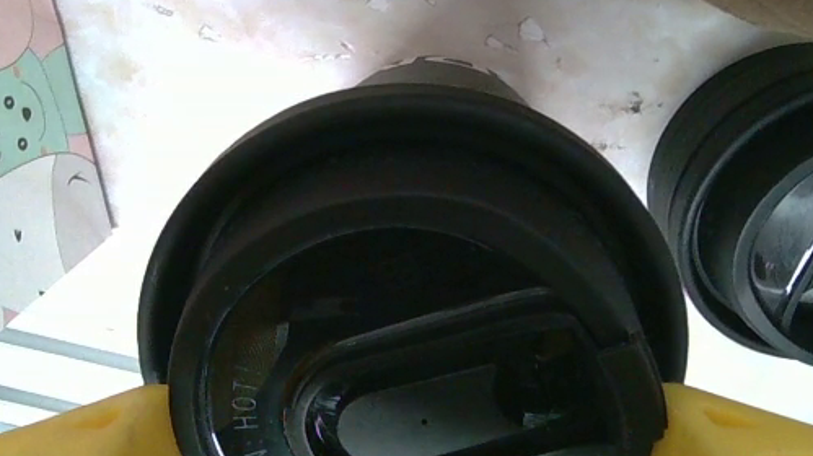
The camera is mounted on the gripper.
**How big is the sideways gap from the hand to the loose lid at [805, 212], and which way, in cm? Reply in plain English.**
Laterally, the loose lid at [805, 212] lies away from the gripper tips by 10.0 cm to the right.

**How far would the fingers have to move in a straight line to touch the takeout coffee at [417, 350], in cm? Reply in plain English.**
Measured at the fingertips, my distance to the takeout coffee at [417, 350] is 1.4 cm.

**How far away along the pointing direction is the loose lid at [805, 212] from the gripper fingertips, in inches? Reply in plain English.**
The remaining forward travel before the fingers are even with the loose lid at [805, 212] is 2.8 in.

